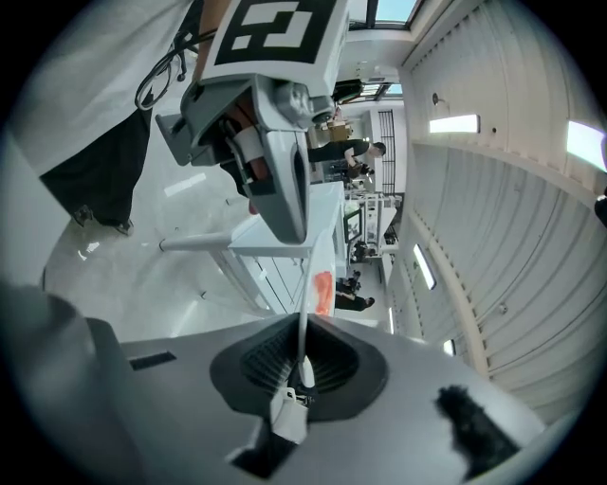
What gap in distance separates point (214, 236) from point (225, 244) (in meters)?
0.07

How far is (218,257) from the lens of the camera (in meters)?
0.51

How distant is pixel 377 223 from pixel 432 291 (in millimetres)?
2203

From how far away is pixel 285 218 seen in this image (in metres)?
0.12

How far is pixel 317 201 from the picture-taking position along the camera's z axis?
518 millimetres

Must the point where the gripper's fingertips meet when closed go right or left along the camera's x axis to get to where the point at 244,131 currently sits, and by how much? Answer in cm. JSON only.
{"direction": "left", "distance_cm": 3.7}

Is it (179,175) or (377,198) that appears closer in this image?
(179,175)

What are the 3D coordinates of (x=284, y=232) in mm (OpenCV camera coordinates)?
(-20, -8, 130)

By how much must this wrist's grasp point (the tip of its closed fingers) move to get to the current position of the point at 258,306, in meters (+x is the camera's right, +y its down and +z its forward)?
(-0.256, 0.310, 0.631)

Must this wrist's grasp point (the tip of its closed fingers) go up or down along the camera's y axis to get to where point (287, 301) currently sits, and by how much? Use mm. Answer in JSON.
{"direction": "down", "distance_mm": 239}

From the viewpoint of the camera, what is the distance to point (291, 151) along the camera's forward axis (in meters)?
0.10

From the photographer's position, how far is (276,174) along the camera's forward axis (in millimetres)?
94

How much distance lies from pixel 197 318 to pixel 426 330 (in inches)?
156.96

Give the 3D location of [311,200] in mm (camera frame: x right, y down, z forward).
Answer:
(23, -159, 541)

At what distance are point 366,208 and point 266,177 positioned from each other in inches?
155.09

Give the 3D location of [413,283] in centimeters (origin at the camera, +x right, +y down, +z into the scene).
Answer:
(293.3, 114.9, 325.9)

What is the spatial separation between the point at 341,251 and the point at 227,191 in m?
1.14

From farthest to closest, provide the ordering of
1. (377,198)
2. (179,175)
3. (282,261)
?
1. (377,198)
2. (179,175)
3. (282,261)

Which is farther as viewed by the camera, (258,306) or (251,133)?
(258,306)

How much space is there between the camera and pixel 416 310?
9.498ft

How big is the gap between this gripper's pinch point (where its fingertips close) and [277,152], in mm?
116

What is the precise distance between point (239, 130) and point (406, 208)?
14.515ft

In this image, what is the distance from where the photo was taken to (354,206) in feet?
2.13

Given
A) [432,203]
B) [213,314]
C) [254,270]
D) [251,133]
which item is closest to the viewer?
[251,133]

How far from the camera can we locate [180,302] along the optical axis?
2.519 ft

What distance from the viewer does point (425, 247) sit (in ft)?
8.38

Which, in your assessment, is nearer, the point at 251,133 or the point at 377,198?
the point at 251,133
